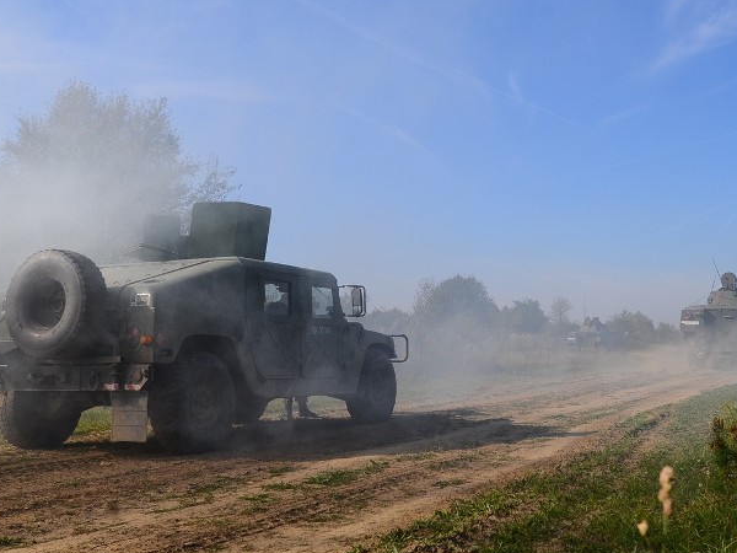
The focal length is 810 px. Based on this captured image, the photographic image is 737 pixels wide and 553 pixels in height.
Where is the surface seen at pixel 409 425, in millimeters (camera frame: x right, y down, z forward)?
(619, 2234, 12071)

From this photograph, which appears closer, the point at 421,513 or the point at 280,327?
the point at 421,513

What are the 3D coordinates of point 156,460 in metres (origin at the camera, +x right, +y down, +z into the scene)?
(-2.20, 1.92, 8.61)

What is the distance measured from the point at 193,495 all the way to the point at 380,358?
600 cm

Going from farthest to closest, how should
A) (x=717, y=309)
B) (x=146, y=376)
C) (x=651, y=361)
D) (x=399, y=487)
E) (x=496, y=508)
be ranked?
(x=651, y=361) > (x=717, y=309) > (x=146, y=376) > (x=399, y=487) > (x=496, y=508)

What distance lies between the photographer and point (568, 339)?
61.5 m

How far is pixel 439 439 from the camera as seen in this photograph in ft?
34.4

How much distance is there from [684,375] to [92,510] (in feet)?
74.2

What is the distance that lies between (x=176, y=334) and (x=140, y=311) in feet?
1.44

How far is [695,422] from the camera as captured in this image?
38.0 feet

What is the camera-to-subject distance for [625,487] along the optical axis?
6300mm

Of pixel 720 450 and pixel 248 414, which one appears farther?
pixel 248 414

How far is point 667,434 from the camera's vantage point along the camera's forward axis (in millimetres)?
10211

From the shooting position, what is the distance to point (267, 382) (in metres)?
10.1

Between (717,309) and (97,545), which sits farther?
(717,309)

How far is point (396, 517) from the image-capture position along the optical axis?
18.8 ft

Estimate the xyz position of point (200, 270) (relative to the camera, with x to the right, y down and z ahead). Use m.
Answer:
(-1.91, -0.06, 9.43)

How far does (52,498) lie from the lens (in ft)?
21.5

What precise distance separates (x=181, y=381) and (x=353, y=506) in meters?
3.28

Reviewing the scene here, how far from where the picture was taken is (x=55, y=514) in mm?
5989

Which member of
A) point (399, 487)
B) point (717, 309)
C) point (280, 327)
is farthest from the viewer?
point (717, 309)

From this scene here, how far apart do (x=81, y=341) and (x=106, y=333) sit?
0.84ft

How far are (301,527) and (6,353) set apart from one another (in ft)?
16.9
